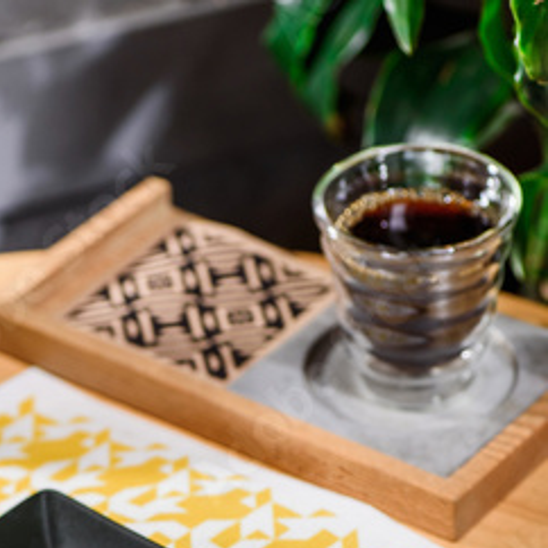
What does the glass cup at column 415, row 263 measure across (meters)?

About 0.069 m across.

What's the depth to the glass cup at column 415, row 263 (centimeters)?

Roughly 82.9 cm from the viewpoint.

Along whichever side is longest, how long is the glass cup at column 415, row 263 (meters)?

0.101 m.

